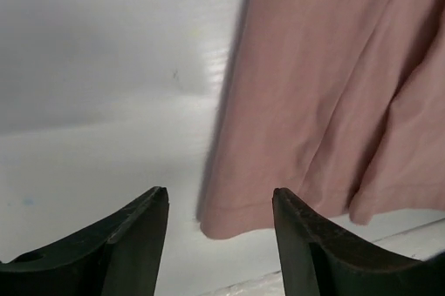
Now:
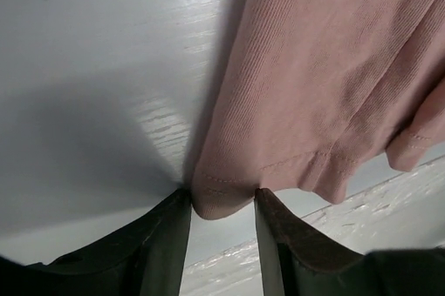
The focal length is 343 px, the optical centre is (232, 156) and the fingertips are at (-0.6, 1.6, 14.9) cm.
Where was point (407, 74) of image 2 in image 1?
[329, 149]
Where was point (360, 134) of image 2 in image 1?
[312, 189]
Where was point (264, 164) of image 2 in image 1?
[247, 203]
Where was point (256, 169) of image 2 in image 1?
[240, 206]
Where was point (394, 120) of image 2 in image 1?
[345, 186]
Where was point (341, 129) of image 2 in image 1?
[299, 184]
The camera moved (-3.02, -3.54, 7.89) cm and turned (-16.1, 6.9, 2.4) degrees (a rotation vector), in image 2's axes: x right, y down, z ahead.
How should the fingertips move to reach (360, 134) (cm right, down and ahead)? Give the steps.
Same point in image 1: (312, 189)
Lens distortion: small
Without the rotation = (312, 189) rotated by (16.1, -6.9, -2.4) degrees = (269, 89)
Shift in x = 269 - 360 = -91 px
Pixels from centre = 269 - 232 = 37 px
Depth = (focal length * move right - pixels from centre * move ahead) / shift = (343 * (-3.02) - 37 * 7.89) / (-91) = (-1035.86 - 291.93) / (-91) = -1327.79 / (-91) = 14.6 cm
Right of the camera = (x - centre x) * depth / focal length = (360 - 232) * 14.6 / 343 = 5.4 cm
Down from the camera = (y - centre y) * depth / focal length = (134 - 156) * 14.6 / 343 = -0.9 cm
Offset = (right, down, depth) - fingertips = (5.4, -0.9, 14.6) - (-0.6, 1.6, 14.9) = (6.0, -2.5, -0.3) cm
Would closing now pinch that exact spot? no
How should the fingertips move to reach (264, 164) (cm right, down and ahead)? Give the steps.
Same point in image 1: (247, 203)
Lens distortion: small
Without the rotation = (247, 203) rotated by (16.1, -6.9, -2.4) degrees = (205, 106)
Shift in x = 205 - 264 = -59 px
Pixels from centre = 205 - 232 = -27 px
Depth = (focal length * move right - pixels from centre * move ahead) / shift = (343 * (-3.02) - (-27) * 7.89) / (-59) = (-1035.86 - (-213.03)) / (-59) = -822.83 / (-59) = 13.9 cm
Right of the camera = (x - centre x) * depth / focal length = (264 - 232) * 13.9 / 343 = 1.3 cm
Down from the camera = (y - centre y) * depth / focal length = (164 - 156) * 13.9 / 343 = 0.3 cm
Offset = (right, down, depth) - fingertips = (1.3, 0.3, 13.9) - (-0.6, 1.6, 14.9) = (1.9, -1.3, -1.0) cm
Would closing now pinch that exact spot? maybe
